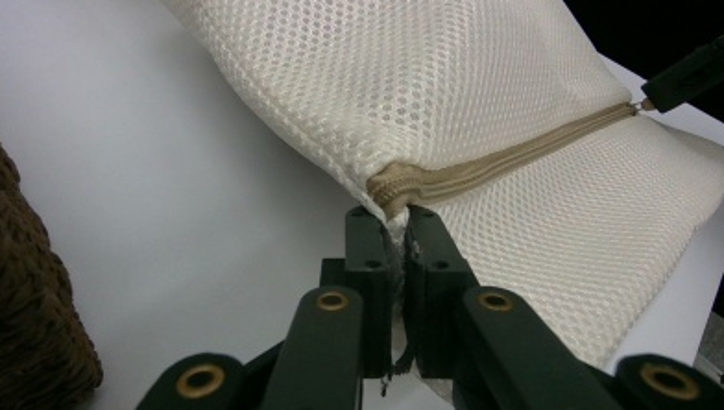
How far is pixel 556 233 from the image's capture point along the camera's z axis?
167mm

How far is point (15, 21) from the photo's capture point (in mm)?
209

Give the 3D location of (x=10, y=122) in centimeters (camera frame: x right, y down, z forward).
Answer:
(-14.9, -3.5, 16.7)

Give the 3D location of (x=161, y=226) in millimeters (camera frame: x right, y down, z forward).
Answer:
(-78, 8, 155)

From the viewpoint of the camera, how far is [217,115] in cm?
20.7

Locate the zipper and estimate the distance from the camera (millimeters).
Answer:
(508,159), 182 millimeters

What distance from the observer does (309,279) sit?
0.525ft

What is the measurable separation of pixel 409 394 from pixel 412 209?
7.4 centimetres

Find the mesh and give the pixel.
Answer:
(409, 72)

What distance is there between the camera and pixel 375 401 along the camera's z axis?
13.7 cm

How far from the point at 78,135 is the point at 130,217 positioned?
5.1 centimetres

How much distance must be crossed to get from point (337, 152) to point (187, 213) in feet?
0.28

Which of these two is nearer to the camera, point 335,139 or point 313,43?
point 335,139

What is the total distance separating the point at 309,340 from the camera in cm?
6.0

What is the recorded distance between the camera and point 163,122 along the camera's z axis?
19.1cm

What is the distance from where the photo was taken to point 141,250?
14.6cm

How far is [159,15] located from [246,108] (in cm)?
10.0

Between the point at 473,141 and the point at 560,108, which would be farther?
the point at 560,108

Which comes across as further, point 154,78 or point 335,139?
point 154,78
